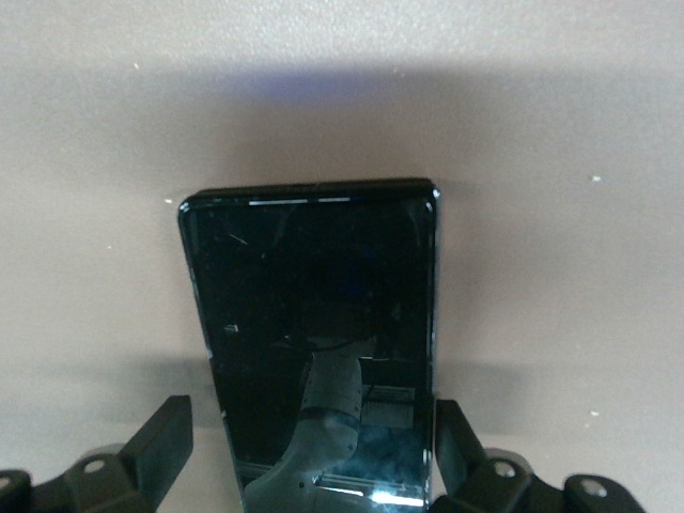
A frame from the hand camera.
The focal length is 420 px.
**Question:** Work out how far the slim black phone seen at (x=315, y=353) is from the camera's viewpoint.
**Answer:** around 12.5 centimeters

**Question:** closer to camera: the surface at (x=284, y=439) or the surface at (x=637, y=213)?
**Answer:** the surface at (x=637, y=213)

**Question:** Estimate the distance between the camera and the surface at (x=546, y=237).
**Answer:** around 12.1 centimeters

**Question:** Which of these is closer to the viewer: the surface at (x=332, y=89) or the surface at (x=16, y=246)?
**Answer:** the surface at (x=332, y=89)

